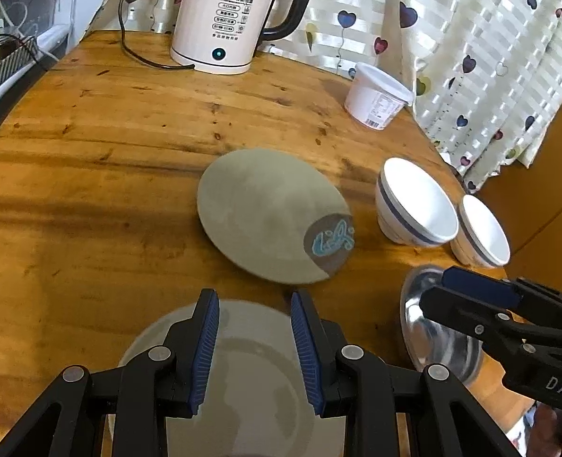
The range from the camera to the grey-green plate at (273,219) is 26.1 cm.
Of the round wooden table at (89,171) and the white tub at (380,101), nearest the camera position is the round wooden table.
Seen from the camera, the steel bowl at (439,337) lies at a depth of 26.0 cm.
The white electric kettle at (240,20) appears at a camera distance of 34.6 cm.
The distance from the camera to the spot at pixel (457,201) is 46.7 cm.
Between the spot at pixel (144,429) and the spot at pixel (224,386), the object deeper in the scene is the spot at pixel (224,386).
